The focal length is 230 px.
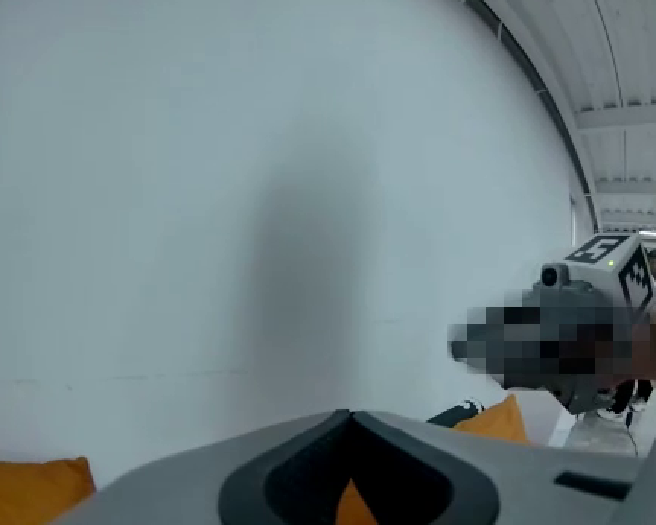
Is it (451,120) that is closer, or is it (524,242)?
(451,120)

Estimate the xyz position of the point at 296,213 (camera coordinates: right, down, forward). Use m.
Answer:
(-0.064, -0.098, 0.463)

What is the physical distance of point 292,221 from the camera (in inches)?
18.10

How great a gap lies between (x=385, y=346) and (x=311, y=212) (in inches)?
14.87

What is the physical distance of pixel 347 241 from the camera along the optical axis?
0.513 m

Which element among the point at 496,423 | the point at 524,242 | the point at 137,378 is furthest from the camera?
the point at 524,242

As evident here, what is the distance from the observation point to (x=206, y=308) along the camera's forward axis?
38.5cm

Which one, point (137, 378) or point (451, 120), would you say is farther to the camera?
point (451, 120)

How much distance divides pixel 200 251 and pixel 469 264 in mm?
798

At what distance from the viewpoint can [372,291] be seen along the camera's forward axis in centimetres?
53.9

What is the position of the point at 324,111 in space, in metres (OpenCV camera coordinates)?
(-0.011, -0.345, 0.494)

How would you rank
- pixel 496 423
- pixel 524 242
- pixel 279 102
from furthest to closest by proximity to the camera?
pixel 524 242 > pixel 496 423 > pixel 279 102

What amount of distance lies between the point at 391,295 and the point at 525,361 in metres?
0.449

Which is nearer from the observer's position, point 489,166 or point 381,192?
point 381,192

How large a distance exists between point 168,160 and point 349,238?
38.5cm

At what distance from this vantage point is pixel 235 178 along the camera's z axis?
413 mm

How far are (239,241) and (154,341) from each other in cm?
23.6

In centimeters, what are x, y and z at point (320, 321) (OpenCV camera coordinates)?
(-1.7, 12.6, 47.9)

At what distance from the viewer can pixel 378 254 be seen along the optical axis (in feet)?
1.802

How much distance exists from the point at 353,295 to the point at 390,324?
0.141m

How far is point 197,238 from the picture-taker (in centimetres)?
38.3

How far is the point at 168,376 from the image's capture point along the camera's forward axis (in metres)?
0.345

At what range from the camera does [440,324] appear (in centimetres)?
65.7
